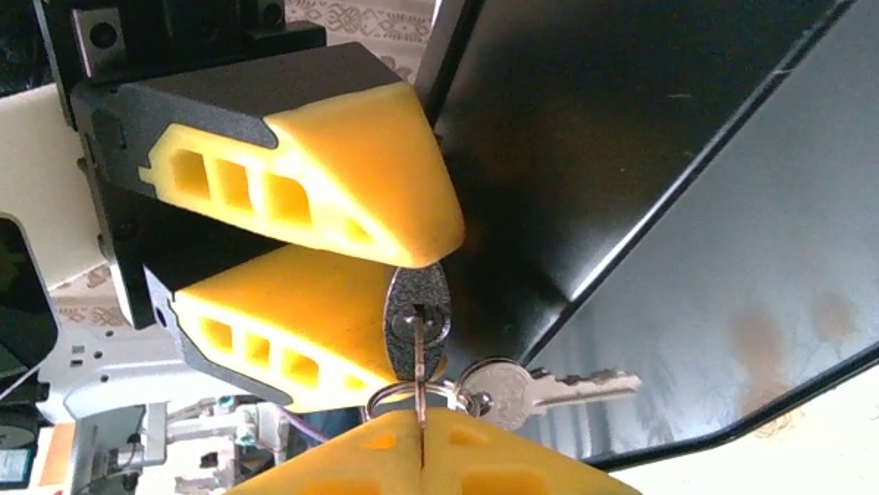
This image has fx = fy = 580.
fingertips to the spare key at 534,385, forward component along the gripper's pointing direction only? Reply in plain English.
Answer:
Close to 3cm.
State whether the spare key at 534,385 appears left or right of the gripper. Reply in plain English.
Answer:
It's right for the spare key at 534,385.
